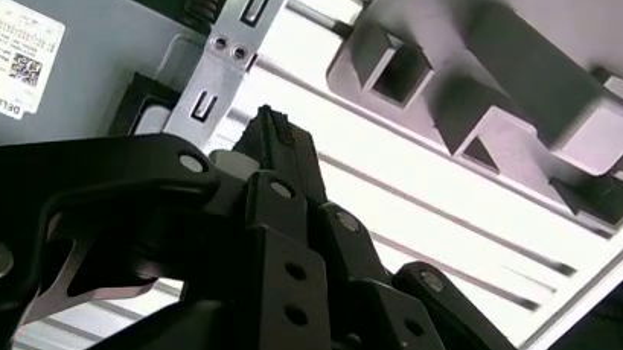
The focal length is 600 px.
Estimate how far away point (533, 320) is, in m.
0.479
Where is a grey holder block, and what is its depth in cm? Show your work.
Location: (587, 128)
Edge pixels: (525, 116), (570, 60)
Span in the image = sqrt((570 - 525)^2 + (116 - 60)^2) = 72 px
Actual span ≈ 2.9 cm
Distance from the camera = focal length * actual span / span in the image = 600 * 2.9 / 72 = 24.2 cm
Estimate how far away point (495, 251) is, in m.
0.446
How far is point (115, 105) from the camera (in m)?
0.220
